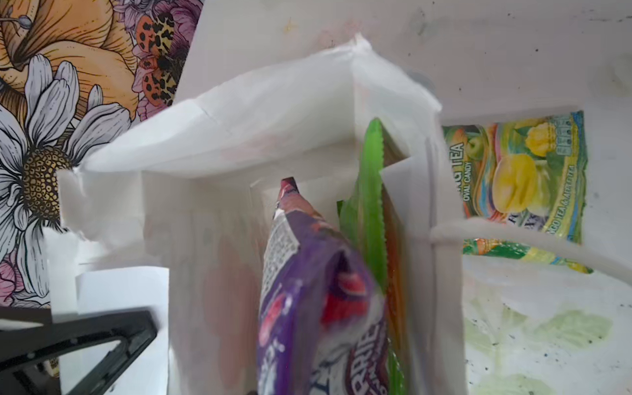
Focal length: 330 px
- How long would a straight line from the surface at x=178, y=361 to the surface at x=120, y=300 be?
A. 2.0 cm B. 0.9 cm C. 4.2 cm
- C.
- Range to the surface at x=120, y=300?
A. 14.1 cm B. 9.2 cm C. 6.0 cm D. 21.5 cm
- A.
- Please tell me the depth of the surface at x=231, y=144 as seen from the camera.
A. 28.5 cm B. 14.8 cm C. 7.7 cm
- B.
- The surface at x=413, y=50 vs the surface at x=178, y=361, which is nearer the lens?
A. the surface at x=178, y=361 B. the surface at x=413, y=50
- A.
- Is the camera more than 80 cm away from the surface at x=586, y=82?
A. Yes B. No
- B.
